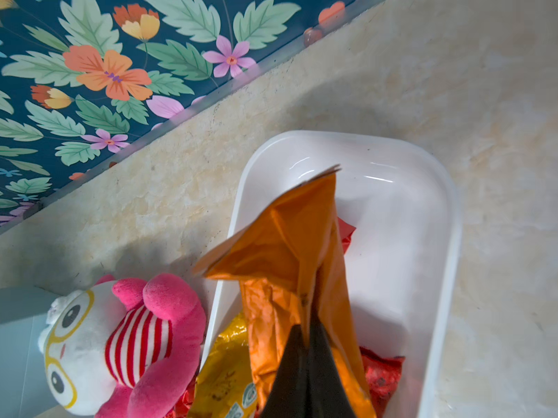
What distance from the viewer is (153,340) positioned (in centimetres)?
23.4

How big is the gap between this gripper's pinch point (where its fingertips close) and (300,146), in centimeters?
13.4

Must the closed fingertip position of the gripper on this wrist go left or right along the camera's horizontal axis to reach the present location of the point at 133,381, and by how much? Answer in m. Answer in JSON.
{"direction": "left", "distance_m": 0.143}

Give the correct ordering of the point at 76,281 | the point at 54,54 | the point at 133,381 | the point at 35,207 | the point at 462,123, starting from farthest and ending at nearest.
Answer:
the point at 35,207
the point at 76,281
the point at 54,54
the point at 133,381
the point at 462,123

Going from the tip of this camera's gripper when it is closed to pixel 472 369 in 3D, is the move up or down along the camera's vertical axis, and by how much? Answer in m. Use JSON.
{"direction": "down", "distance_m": 0.067}

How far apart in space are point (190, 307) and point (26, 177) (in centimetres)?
40.6

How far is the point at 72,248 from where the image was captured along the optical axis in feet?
1.356

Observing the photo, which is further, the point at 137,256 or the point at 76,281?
the point at 76,281

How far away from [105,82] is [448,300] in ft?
1.309

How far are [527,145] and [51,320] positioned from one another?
0.541 m

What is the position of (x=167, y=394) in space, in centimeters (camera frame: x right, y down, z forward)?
(-9.8, 15.3, 21.7)

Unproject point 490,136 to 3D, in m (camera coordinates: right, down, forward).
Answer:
(0.173, -0.056, 0.179)

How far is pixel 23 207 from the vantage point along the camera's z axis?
1.658 ft

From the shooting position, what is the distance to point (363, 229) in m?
0.212

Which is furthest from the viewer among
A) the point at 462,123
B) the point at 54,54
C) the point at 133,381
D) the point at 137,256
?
the point at 137,256

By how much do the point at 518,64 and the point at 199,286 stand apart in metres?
0.368

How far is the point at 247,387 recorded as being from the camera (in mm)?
165

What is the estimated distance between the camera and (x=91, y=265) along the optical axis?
386 mm

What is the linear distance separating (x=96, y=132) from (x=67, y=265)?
0.215 m

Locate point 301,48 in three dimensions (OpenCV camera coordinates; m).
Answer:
(0.027, -0.173, 0.268)

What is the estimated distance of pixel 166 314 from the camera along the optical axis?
23.6cm

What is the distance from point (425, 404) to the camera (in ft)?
0.434

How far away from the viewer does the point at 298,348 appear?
7.8 centimetres

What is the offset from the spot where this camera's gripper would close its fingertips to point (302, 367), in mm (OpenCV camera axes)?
(0, -5, -25)

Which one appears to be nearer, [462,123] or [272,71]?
[462,123]

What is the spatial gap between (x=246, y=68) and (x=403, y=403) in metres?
0.360

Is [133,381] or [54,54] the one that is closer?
[133,381]
